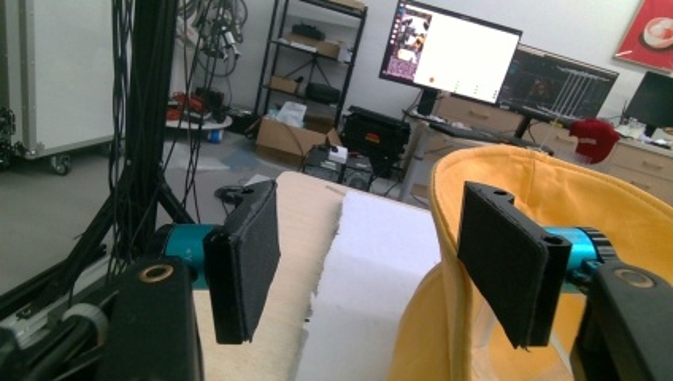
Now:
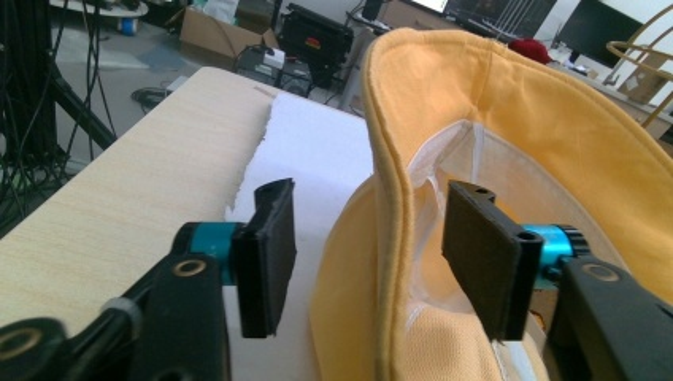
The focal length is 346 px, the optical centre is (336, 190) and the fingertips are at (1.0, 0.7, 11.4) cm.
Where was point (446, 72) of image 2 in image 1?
[496, 177]
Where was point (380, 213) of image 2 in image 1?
[448, 292]
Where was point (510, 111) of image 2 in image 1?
[558, 207]
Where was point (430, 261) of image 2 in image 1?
[498, 347]
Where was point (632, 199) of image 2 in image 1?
out of view
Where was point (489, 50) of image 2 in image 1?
[532, 158]
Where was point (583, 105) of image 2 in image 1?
[628, 201]
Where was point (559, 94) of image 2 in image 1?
[603, 192]
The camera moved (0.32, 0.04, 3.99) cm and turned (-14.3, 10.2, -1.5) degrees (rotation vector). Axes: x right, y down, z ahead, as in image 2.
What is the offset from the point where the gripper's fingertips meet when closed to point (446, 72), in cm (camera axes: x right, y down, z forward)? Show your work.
Same point in image 1: (496, 177)
Lens distortion: small
Without the rotation = (496, 177) rotated by (14.3, -10.2, 1.5) degrees = (432, 95)
Parallax in y = 95 - 72 = 23 px
Pixels from centre = 95 - 190 = -95 px
Depth = (focal length * move down - pixels from centre * move ahead) / parallax = (346 * 0.04 - (-95) * 3.99) / 23 = (13.84 - (-379.05)) / 23 = 392.89 / 23 = 17.1 cm
Right of the camera = (x - centre x) * depth / focal length = (446 - 336) * 17.1 / 346 = 5.4 cm
Down from the camera = (y - centre y) * depth / focal length = (72 - 190) * 17.1 / 346 = -5.8 cm
From the fingertips = (right, down, depth) - fingertips = (5.4, -5.8, 17.1) - (1.0, 0.7, 11.4) = (4.4, -6.5, 5.7) cm
Between the fingers? no
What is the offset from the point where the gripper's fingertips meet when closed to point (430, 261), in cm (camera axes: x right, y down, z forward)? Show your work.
Same point in image 1: (498, 347)
Lens distortion: small, but the point shifts too little to triangulate reliably
Estimated depth: about 19.5 cm
Right of the camera = (x - centre x) * depth / focal length = (430 - 336) * 19.5 / 346 = 5.3 cm
Down from the camera = (y - centre y) * depth / focal length = (261 - 190) * 19.5 / 346 = 4.0 cm
From the fingertips = (right, down, depth) - fingertips = (5.3, 4.0, 19.5) - (1.0, 0.7, 11.4) = (4.3, 3.3, 8.1) cm
Between the fingers? no
